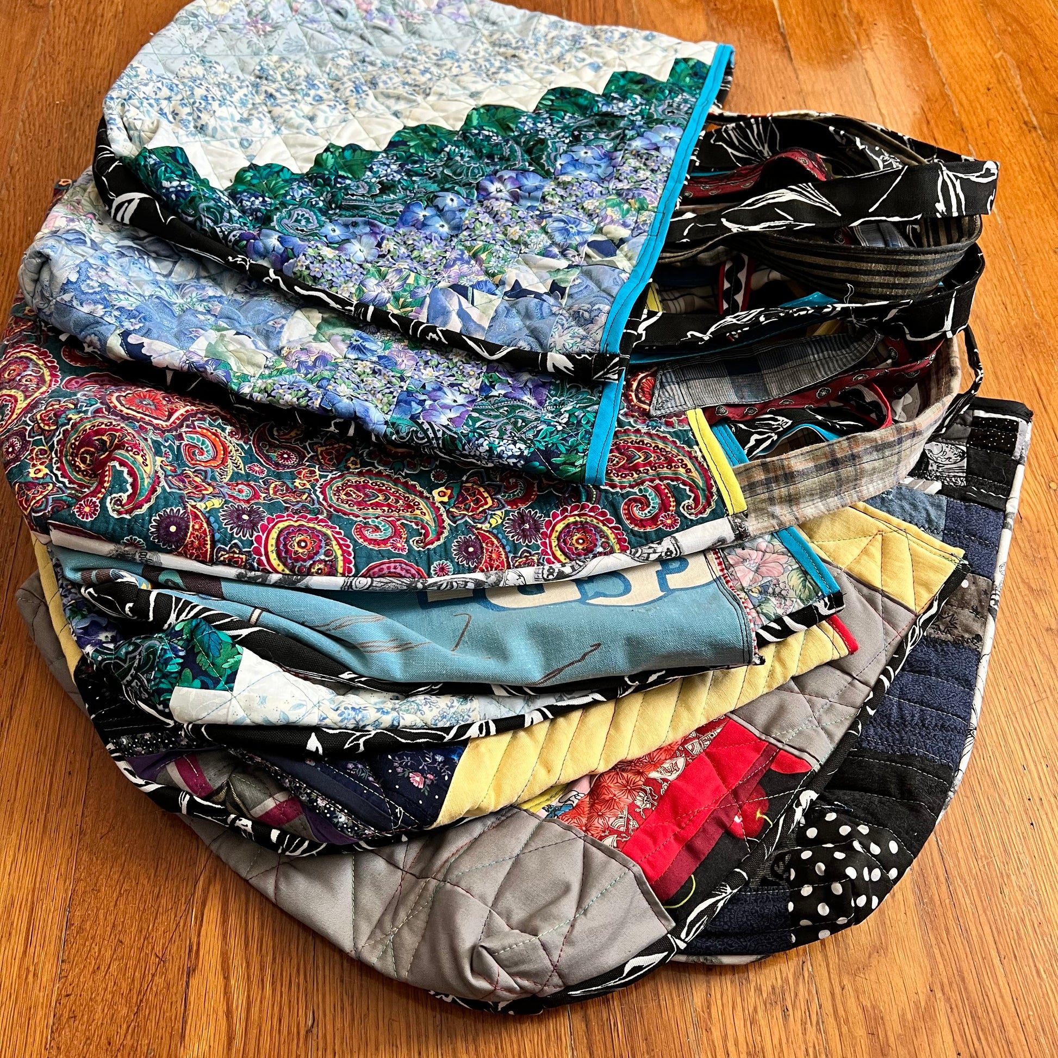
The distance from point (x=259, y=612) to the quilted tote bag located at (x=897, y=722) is 32.2 centimeters.
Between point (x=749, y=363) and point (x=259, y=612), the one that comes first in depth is point (x=259, y=612).
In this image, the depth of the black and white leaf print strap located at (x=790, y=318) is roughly 76.6 centimeters.
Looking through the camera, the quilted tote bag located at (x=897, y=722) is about 73.5 centimeters away.
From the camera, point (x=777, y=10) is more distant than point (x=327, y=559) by 33.2 centimeters.
